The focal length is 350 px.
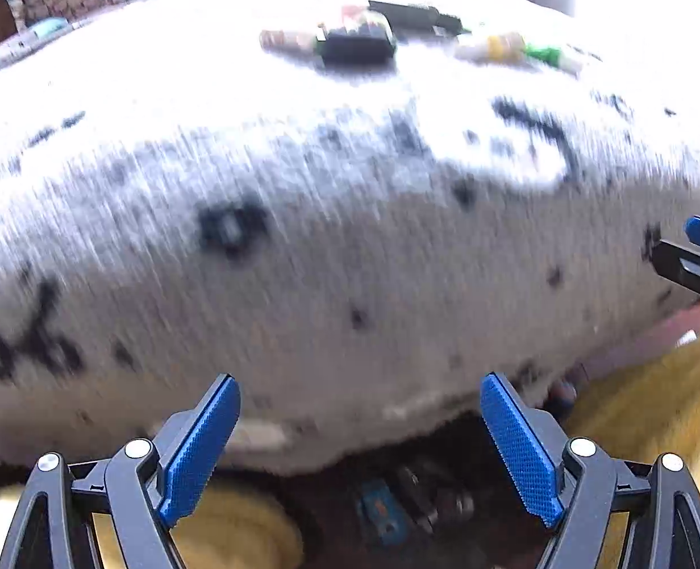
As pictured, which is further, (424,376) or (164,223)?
(424,376)

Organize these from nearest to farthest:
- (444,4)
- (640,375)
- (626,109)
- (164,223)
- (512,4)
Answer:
(164,223) < (626,109) < (640,375) < (444,4) < (512,4)

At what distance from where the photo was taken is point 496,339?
169 mm

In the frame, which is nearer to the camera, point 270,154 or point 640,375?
point 270,154

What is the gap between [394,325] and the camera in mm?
144

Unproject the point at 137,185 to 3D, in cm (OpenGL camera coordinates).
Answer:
(-9.4, 4.4, -13.0)

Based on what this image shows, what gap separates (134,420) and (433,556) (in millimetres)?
453

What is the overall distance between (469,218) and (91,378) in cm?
18.1

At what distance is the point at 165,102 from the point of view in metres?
0.169

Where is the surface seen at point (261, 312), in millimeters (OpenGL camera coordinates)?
(-33, -11, -129)

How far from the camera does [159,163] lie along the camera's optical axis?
135 mm

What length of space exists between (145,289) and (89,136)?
12.5 centimetres

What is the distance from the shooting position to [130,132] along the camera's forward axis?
151 millimetres

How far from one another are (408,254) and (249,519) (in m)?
0.290

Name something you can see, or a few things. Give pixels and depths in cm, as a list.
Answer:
- dark packet (357,46): 19.0 cm
- dark bin (408,509): 42.0 cm

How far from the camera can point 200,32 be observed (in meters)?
0.295

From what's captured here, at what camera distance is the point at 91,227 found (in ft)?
0.395

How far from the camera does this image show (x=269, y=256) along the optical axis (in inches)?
4.94
